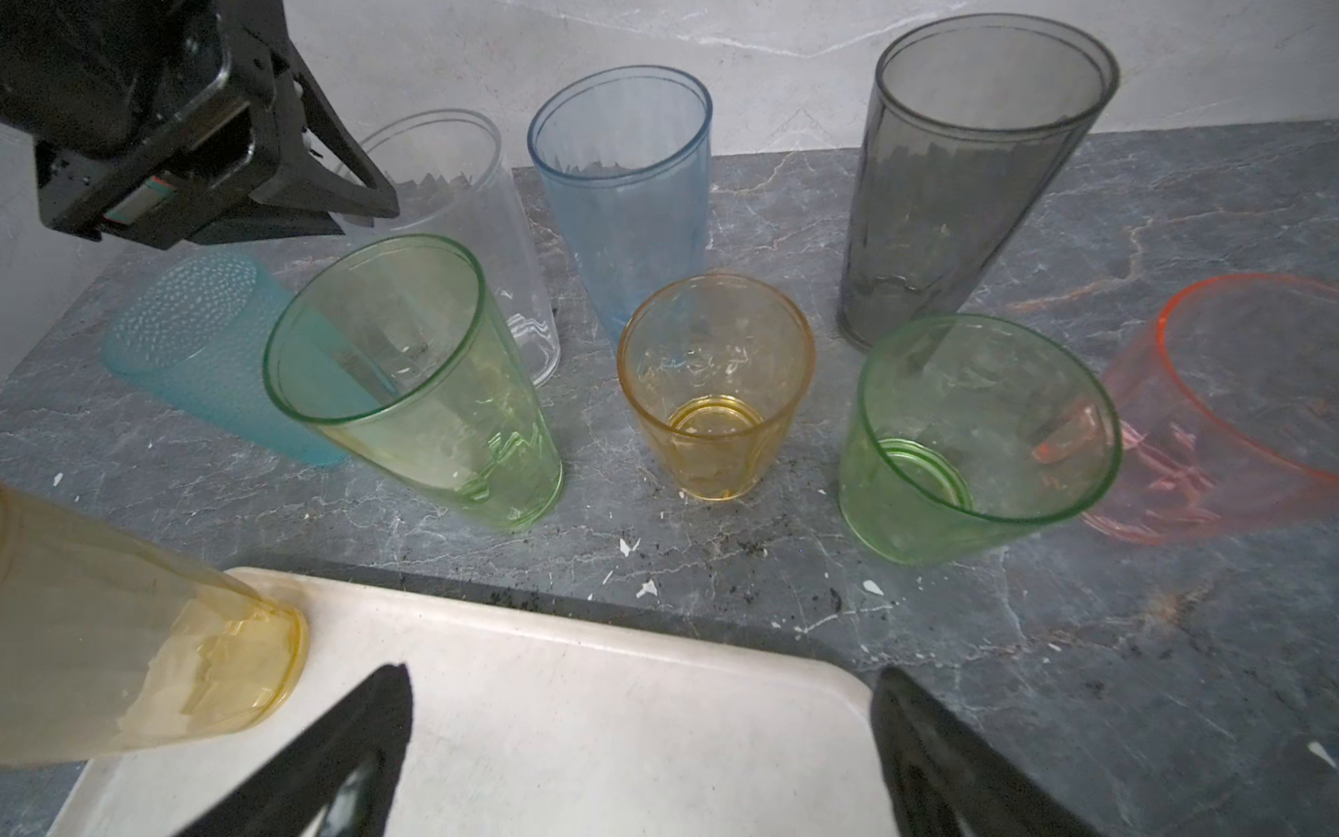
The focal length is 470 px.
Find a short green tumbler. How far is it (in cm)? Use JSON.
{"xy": [392, 358], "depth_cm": 20.9}
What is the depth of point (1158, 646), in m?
0.202
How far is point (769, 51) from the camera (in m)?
0.366
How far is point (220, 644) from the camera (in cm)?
20.7
